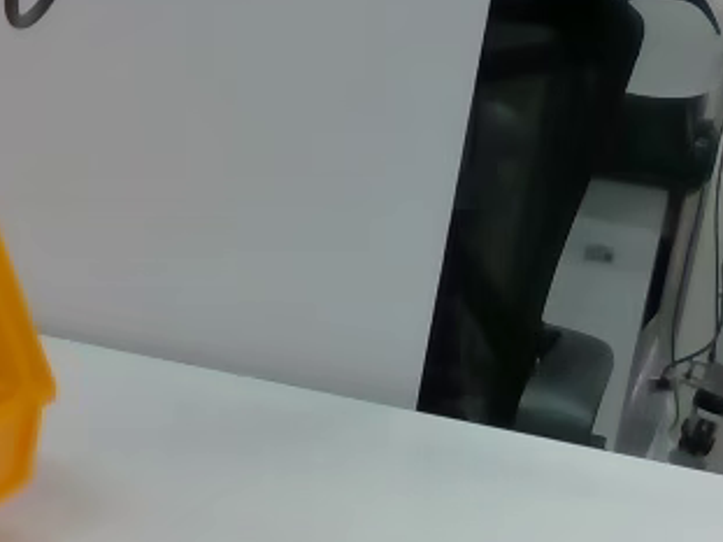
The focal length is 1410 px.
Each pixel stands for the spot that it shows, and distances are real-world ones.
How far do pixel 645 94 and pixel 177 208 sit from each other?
1629 millimetres

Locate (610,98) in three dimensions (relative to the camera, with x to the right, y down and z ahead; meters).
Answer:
(0.260, -0.182, 1.535)

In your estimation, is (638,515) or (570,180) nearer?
(638,515)

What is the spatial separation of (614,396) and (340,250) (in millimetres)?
1760

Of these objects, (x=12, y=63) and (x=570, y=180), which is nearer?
(x=12, y=63)

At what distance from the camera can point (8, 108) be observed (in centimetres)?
83.2

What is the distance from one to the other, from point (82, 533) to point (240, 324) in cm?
30.5

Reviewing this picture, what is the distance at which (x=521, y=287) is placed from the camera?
1498 millimetres

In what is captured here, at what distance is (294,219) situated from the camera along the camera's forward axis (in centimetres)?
82.4

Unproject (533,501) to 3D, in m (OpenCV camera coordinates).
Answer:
(0.081, 0.110, 0.689)

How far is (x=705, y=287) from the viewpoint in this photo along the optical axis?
2505 mm

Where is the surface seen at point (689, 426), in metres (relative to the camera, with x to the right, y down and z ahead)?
(0.535, 0.257, 2.411)

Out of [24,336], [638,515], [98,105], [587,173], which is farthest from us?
[587,173]

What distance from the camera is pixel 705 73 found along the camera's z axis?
7.623 ft

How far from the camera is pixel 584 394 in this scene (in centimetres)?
120.0

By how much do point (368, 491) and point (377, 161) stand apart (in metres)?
0.228

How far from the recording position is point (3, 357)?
1.658 feet

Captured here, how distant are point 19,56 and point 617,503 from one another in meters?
0.422

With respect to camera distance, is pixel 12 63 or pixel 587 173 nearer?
pixel 12 63

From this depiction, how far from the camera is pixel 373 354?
2.731 ft

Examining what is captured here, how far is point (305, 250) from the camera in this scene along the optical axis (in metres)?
0.827

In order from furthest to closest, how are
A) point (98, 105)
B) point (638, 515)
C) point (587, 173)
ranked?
point (587, 173), point (98, 105), point (638, 515)

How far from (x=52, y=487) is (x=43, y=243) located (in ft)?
0.931
